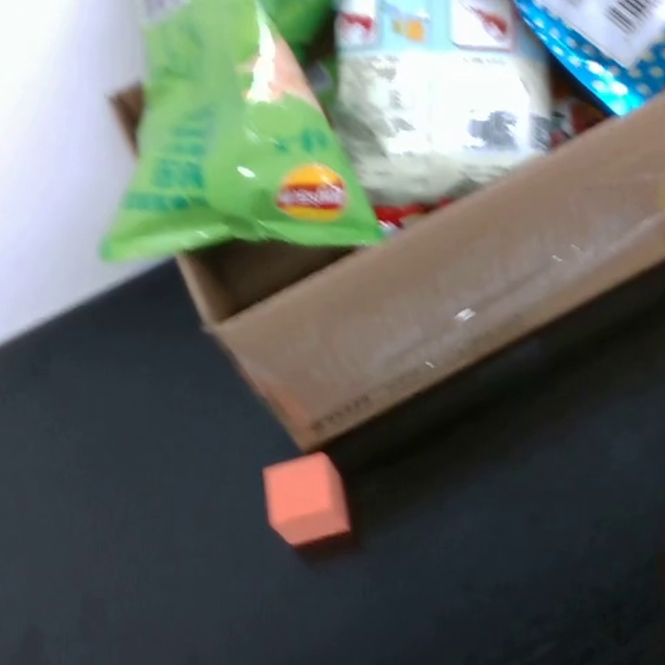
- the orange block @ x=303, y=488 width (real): 43 millimetres
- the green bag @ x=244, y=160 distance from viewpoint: 374 millimetres
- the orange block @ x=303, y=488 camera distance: 466 millimetres
